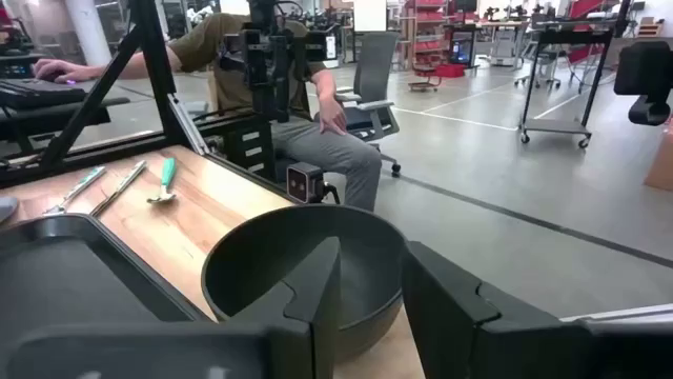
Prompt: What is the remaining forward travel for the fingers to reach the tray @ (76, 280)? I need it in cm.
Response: 19.0 centimetres

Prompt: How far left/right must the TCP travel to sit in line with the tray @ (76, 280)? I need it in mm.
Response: left by 275 millimetres

